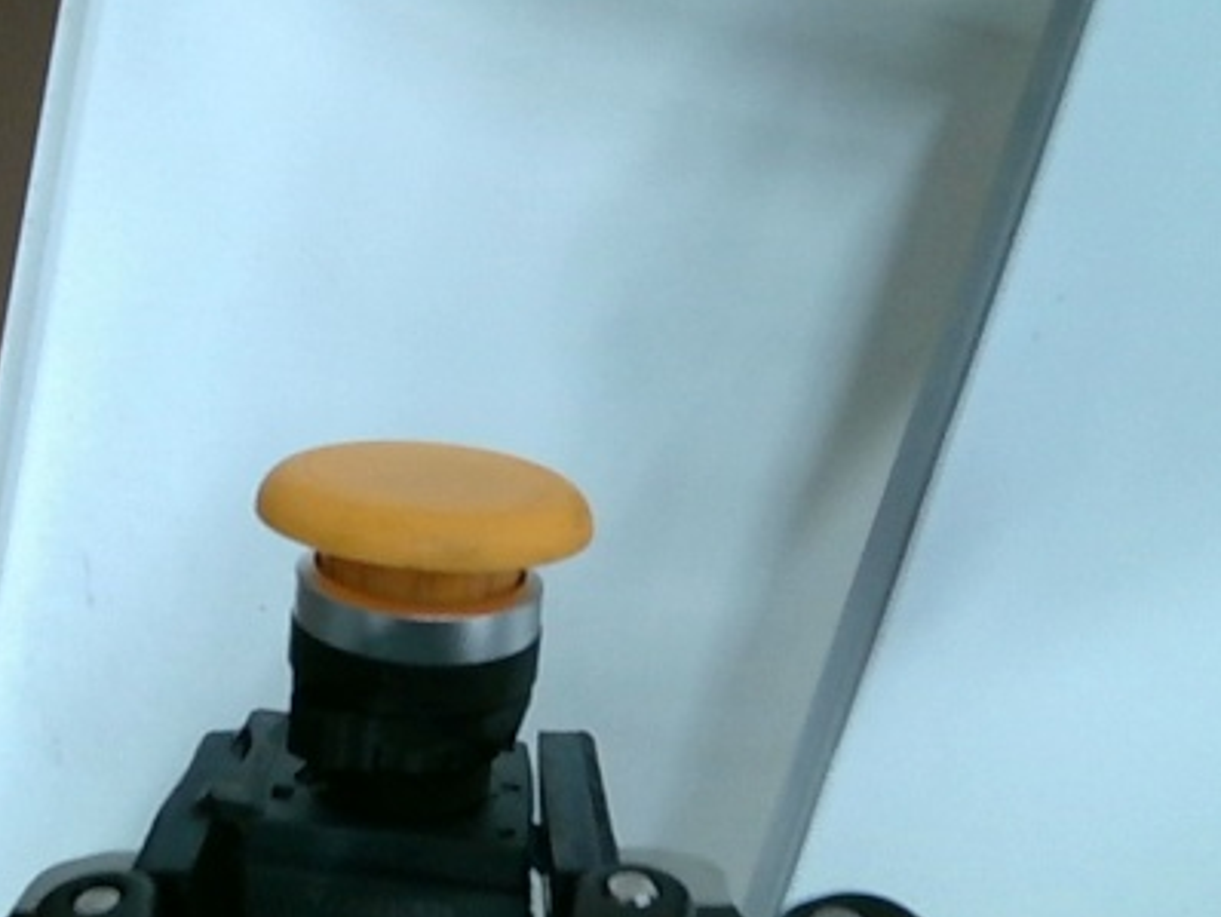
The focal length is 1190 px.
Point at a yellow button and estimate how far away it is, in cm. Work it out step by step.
Position in the image: (400, 507)
Edges: (258, 503), (587, 512)
Apparent size = sqrt((587 - 258)^2 + (512 - 503)^2) = 329 px
Physical size: about 3.9 cm
Distance = focal length * physical size / apparent size = 1190 * 3.9 / 329 = 14.1 cm
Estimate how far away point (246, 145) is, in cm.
23.3
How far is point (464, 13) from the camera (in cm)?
22.5
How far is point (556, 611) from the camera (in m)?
0.252
